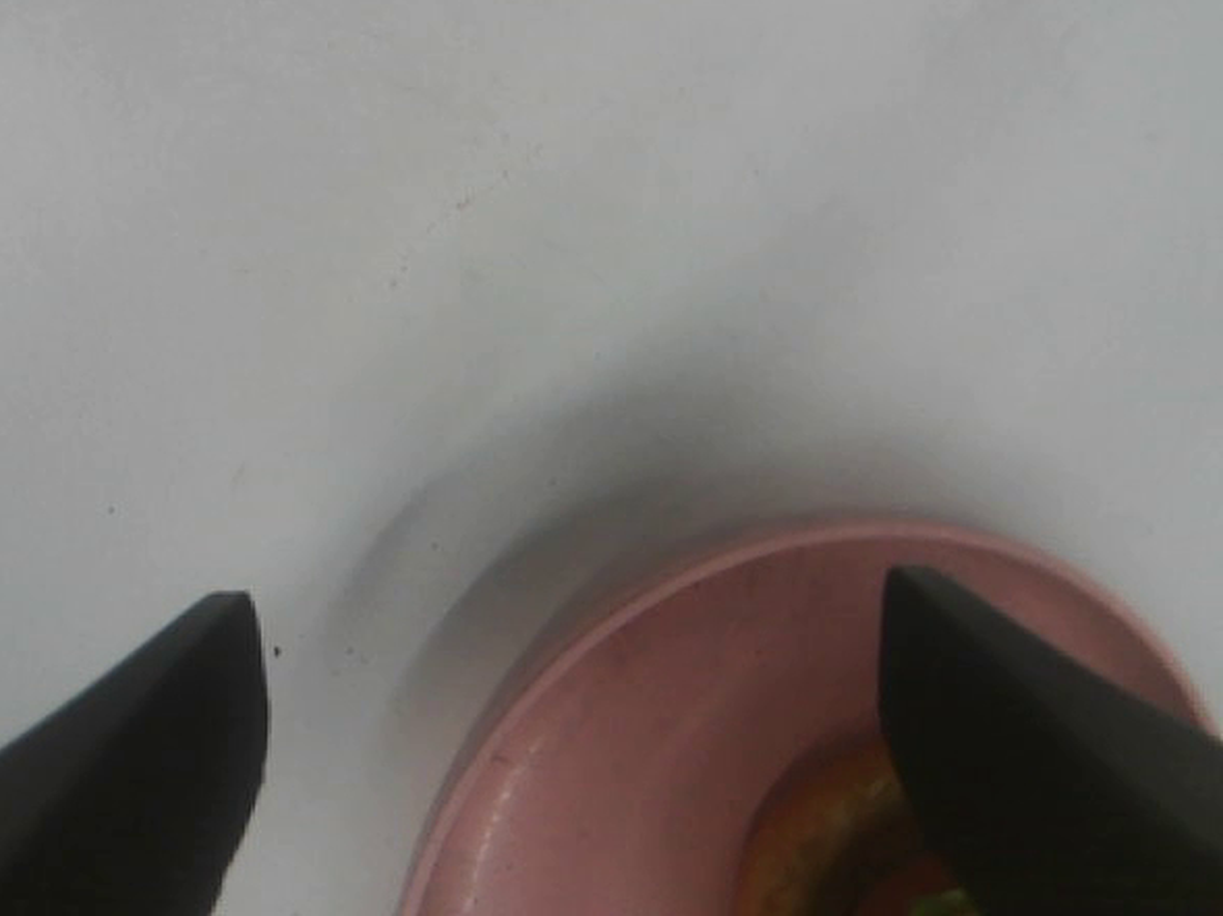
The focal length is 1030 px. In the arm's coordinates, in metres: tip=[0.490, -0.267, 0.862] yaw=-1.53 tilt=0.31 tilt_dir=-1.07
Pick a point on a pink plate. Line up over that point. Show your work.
Pink plate: at (608, 790)
Where the gripper would land: (407, 412)
Error right in the image ≈ 0.041 m
Error up in the image ≈ -0.089 m
Image right, in the arm's axes = (cos(yaw), sin(yaw)) = (cos(-1.53), sin(-1.53)) = (0.041, -0.999)
Image up, in the arm's axes = (-sin(yaw), cos(yaw)) = (0.999, 0.041)
Move = error right × image right + error up × image up = 0.041 × (0.041, -0.999) + (-0.089) × (0.999, 0.041) = (-0.087, -0.045) m
Goal = tip + move = (0.490, -0.267) + (-0.087, -0.045) = (0.403, -0.312) m
Distance to move = √((-0.087)² + (-0.045)²) = 0.098 m
Lined up already (within 0.02 m)? 0.098 ≥ 0.02, so no
